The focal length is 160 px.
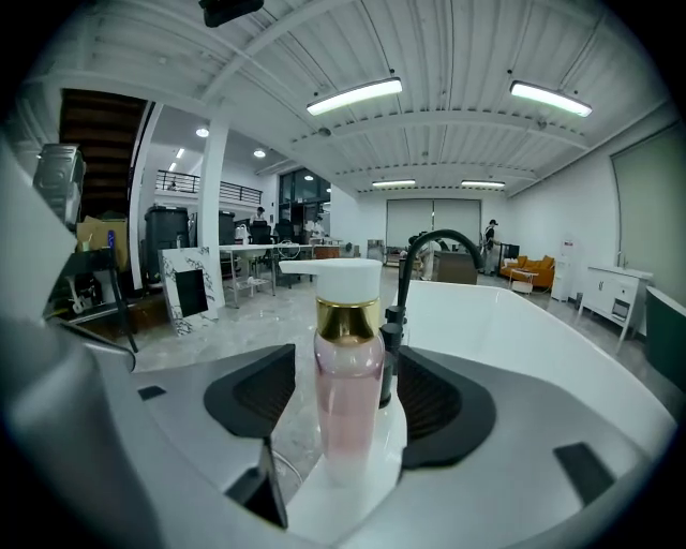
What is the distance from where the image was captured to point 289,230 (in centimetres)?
378.7

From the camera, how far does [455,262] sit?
1693 mm

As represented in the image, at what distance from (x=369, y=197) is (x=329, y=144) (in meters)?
2.88

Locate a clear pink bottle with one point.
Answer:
(347, 375)

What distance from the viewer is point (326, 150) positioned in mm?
3177

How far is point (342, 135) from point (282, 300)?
2.93 metres

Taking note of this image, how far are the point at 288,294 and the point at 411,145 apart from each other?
12.570 ft

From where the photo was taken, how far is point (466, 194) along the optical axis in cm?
438.8

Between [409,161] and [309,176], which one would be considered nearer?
[409,161]

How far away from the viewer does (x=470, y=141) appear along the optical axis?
7.089 feet

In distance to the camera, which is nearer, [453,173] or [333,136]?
[333,136]

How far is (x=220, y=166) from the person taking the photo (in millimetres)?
1614

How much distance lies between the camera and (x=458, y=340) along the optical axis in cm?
90.3

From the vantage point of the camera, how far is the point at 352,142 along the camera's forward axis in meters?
2.84

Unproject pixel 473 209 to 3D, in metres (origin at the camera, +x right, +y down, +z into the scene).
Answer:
(4.331, -2.078, 4.390)

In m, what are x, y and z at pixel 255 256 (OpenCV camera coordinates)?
(-1.279, -0.216, 2.180)

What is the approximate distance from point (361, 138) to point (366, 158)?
0.85 metres
